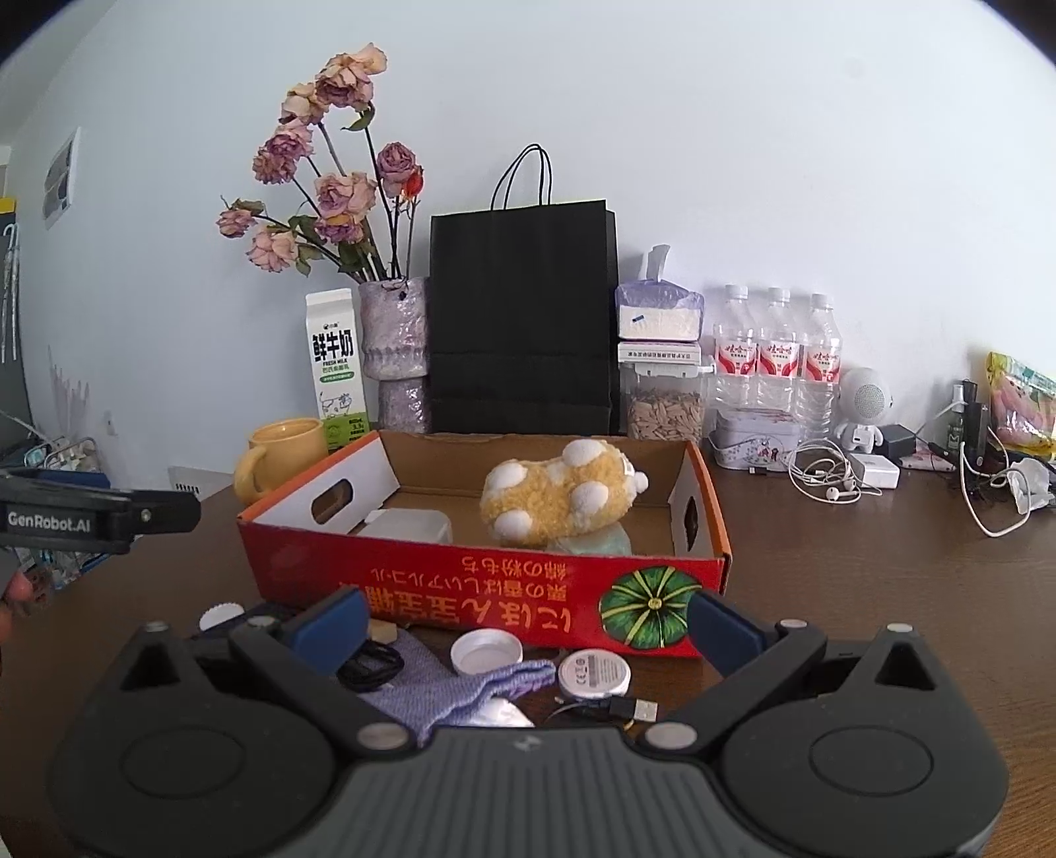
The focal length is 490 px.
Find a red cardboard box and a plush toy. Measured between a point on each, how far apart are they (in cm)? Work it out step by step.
Red cardboard box: pixel (302, 543), depth ≈ 29.9 cm
Plush toy: pixel (577, 493), depth ≈ 29.4 cm
Offset in the image plane ≈ 18.2 cm
Depth offset = 29.9 - 29.4 = 0.5 cm
Straight-line distance = sqrt(offset in the image plane^2 + depth offset^2) = sqrt(18.2^2 + 0.5^2) = 18.2 cm
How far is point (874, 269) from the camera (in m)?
0.54
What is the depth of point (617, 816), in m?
0.04
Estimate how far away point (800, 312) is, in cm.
58.0
